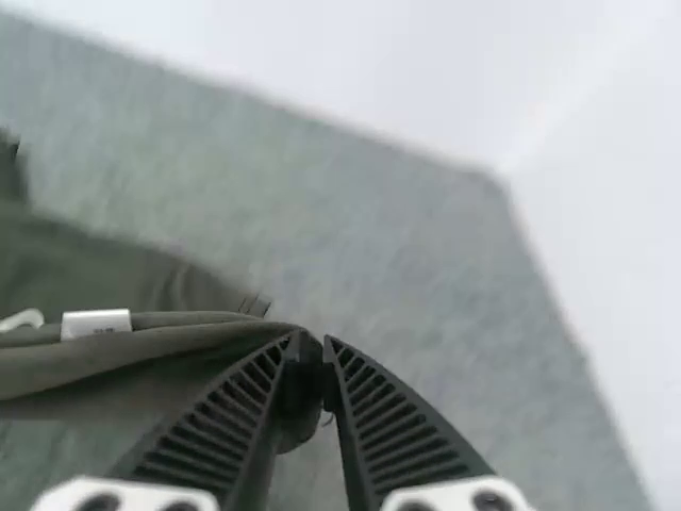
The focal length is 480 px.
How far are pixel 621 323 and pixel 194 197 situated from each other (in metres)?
0.475

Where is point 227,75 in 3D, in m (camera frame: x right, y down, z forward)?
(-0.145, -0.214, 0.569)

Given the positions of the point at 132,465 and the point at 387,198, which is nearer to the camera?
the point at 132,465

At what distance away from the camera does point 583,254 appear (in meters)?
0.601

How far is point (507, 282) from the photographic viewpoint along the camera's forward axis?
0.533 meters

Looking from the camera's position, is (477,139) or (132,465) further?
(477,139)

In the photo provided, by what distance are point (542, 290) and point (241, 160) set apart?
36.5cm

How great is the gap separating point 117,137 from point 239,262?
0.158 metres

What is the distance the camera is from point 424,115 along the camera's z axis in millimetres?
664

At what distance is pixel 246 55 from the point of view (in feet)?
1.829

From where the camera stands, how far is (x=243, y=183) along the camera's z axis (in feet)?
1.472

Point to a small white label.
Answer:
(97, 323)

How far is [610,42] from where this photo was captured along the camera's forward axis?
614 mm

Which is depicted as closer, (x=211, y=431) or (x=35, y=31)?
(x=211, y=431)

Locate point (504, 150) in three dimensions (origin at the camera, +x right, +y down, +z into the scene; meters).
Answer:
(0.238, -0.162, 0.741)

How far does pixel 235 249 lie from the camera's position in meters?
0.402

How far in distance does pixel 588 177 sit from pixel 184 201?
501 millimetres

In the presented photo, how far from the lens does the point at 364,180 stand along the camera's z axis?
0.529 metres
